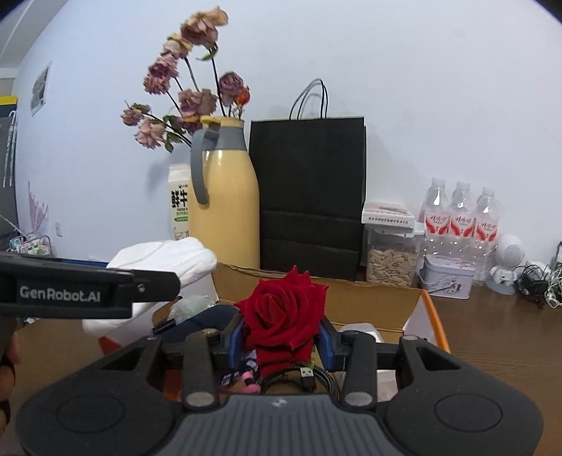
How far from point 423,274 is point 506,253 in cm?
22.1

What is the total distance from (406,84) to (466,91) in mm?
152

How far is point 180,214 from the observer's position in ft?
1.936

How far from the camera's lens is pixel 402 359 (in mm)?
76

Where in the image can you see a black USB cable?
(309, 379)

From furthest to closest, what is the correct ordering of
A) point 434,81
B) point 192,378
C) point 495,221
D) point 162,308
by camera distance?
point 434,81, point 495,221, point 162,308, point 192,378

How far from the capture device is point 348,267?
1.727ft

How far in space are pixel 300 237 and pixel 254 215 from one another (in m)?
0.117

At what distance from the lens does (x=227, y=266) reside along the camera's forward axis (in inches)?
15.95

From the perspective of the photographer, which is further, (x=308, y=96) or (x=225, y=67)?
(x=225, y=67)

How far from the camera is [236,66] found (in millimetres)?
654

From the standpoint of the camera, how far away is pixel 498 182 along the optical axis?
1.557 ft

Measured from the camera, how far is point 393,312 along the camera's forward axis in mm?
336

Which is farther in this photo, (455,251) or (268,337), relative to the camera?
(455,251)

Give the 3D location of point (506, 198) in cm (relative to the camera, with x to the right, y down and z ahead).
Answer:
(53.1, -8.7, 47.2)

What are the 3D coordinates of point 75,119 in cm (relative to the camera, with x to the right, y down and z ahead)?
(-102.0, -58.2, 98.3)

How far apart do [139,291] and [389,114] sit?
0.612 metres

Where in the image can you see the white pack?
(164, 263)

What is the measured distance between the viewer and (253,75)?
2.113 feet
